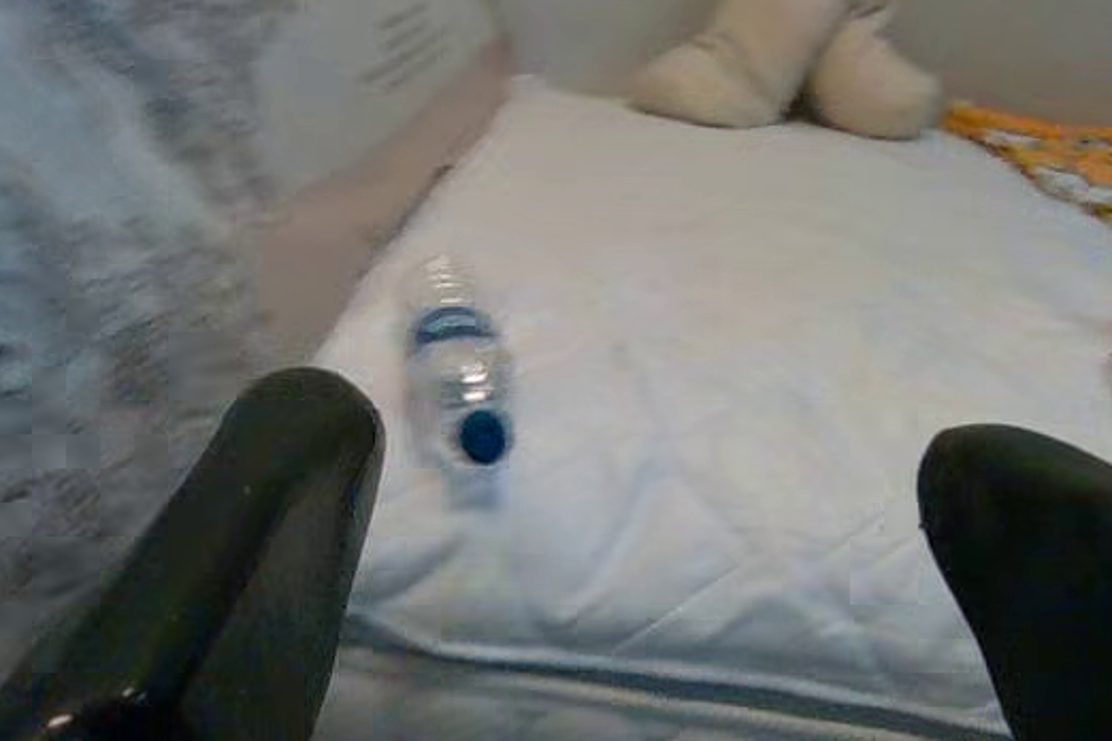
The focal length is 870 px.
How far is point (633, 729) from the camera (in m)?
0.458
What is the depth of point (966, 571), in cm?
9.5
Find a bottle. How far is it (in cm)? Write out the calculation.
Location: (456, 356)
Opposite edges: (407, 365), (510, 365)
Span in pixels = 510 - 407 = 103 px
Actual span ≈ 5.9 cm
Distance = focal length · actual span / span in pixels = 870 · 5.9 / 103 = 49.8 cm
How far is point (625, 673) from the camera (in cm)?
45.1
